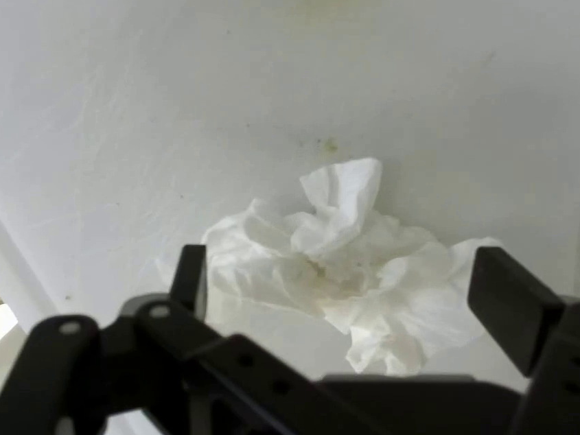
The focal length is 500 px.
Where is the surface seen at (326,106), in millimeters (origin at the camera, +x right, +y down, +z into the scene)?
(13, -42, 192)

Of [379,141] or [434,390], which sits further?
[379,141]

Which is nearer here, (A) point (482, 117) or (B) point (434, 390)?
(B) point (434, 390)

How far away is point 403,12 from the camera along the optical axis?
0.585ft

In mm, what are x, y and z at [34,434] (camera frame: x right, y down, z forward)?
(-40, 34, 77)

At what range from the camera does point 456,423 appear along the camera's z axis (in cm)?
8.8

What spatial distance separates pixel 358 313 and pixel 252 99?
0.307 ft

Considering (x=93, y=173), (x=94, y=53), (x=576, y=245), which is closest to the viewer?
(x=94, y=53)

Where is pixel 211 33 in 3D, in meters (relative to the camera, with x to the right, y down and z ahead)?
(-0.027, -0.064, 0.171)

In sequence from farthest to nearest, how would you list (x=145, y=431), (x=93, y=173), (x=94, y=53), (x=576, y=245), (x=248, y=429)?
(x=145, y=431) > (x=576, y=245) > (x=93, y=173) > (x=94, y=53) > (x=248, y=429)

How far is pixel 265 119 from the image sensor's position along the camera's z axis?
7.52 inches

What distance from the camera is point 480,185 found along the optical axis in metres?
0.22

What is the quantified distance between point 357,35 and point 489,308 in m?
0.10

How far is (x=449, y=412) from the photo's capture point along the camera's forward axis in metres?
0.09

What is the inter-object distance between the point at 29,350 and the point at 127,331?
0.02 metres

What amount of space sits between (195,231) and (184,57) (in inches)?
2.89

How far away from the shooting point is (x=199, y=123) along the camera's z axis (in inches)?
7.38

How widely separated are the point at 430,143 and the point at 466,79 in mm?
27

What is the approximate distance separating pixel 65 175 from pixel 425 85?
0.469ft

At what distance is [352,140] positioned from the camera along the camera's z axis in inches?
7.93

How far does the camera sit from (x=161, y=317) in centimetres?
11.1

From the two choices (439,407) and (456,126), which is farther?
(456,126)

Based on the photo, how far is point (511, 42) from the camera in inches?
7.47
